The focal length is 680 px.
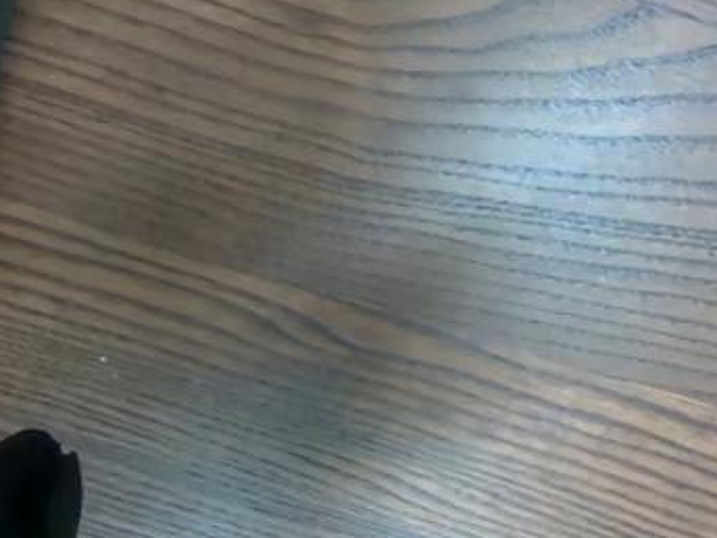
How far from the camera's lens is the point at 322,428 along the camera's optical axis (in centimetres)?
23.7

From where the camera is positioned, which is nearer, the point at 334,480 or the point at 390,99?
the point at 390,99

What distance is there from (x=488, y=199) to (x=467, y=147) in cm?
1.9

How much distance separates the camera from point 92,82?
22.2 centimetres

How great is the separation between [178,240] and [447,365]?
0.328ft

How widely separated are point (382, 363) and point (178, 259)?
7.7cm

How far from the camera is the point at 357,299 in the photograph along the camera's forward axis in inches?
9.04

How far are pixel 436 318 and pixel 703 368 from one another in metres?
0.094

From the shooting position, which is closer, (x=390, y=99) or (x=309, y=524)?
(x=390, y=99)

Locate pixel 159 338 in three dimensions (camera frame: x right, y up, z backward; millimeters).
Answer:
(-67, -24, -235)

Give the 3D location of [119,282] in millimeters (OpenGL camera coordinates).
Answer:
(-80, -4, -232)

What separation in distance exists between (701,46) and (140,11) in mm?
183

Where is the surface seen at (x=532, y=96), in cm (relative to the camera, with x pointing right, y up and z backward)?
(5.7, 5.6, -21.7)

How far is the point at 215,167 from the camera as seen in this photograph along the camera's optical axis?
22.5 centimetres

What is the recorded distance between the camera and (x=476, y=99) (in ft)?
0.715

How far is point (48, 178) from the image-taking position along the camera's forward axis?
22.8 cm

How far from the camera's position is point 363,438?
0.778 feet

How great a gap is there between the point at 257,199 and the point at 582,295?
0.373 feet

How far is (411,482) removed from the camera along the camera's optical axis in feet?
0.784

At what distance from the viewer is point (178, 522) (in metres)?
0.245
